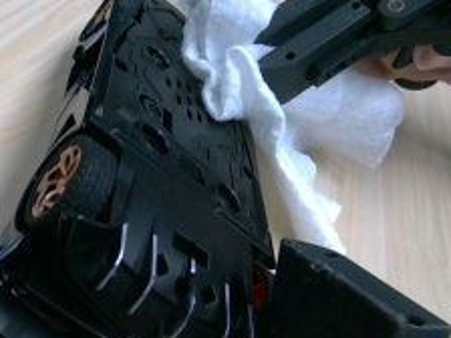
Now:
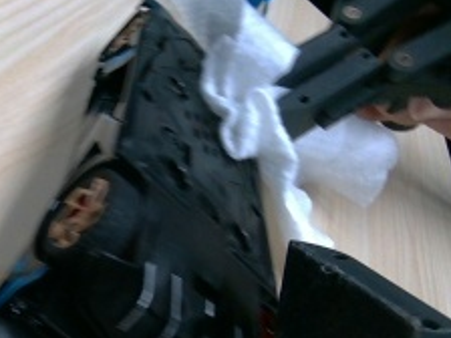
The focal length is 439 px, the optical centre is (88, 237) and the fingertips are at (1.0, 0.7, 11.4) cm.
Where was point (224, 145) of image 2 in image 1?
[207, 108]
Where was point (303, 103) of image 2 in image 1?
[288, 60]
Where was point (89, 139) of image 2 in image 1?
[67, 113]
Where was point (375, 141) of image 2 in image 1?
[378, 98]
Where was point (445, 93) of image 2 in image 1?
[447, 38]
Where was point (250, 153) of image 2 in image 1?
[233, 114]
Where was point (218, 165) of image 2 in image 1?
[204, 130]
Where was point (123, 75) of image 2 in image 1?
[99, 49]
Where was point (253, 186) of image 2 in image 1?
[245, 149]
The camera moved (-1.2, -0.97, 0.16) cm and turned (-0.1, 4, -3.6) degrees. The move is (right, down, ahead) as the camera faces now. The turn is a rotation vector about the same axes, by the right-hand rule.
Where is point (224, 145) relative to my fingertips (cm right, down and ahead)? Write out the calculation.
Match in image 1: (207, 108)
Lens distortion: small
Without the rotation = (207, 108) rotated by (0.1, -4, 3.6) degrees = (182, 116)
Shift in x = 182 − 224 = -42 px
Pixels from centre = 182 − 88 = 94 px
Depth = (focal length × move right − pixels from centre × move ahead) ÷ shift = (439 × (-1.2) − 94 × 0.16) ÷ (-42) = (-526.8 − 15.04) ÷ (-42) = -541.84 ÷ (-42) = 12.9 cm
Right of the camera = (x − centre x) × depth ÷ focal length = (224 − 88) × 12.9 ÷ 439 = 4.0 cm
Down from the camera = (y − centre y) × depth ÷ focal length = (145 − 237) × 12.9 ÷ 439 = -2.7 cm
Offset = (right, down, depth) − fingertips = (4.0, -2.7, 12.9) − (1.0, 0.7, 11.4) = (3.0, -3.4, 1.5) cm
Between the fingers? no
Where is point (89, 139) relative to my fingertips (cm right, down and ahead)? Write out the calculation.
Match in image 1: (67, 113)
Lens distortion: small
Without the rotation = (67, 113) rotated by (0.1, -4, 3.6) degrees = (44, 109)
Shift in x = 44 − 89 = -45 px
Pixels from centre = 44 − 88 = -44 px
Depth = (focal length × move right − pixels from centre × move ahead) ÷ shift = (439 × (-1.2) − (-44) × 0.16) ÷ (-45) = (-526.8 − (-7.04)) ÷ (-45) = -519.76 ÷ (-45) = 11.6 cm
Right of the camera = (x − centre x) × depth ÷ focal length = (89 − 88) × 11.6 ÷ 439 = 0.0 cm
Down from the camera = (y − centre y) × depth ÷ focal length = (139 − 237) × 11.6 ÷ 439 = -2.6 cm
Offset = (right, down, depth) − fingertips = (0.0, -2.6, 11.6) − (1.0, 0.7, 11.4) = (-1.0, -3.3, 0.2) cm
Between the fingers? no
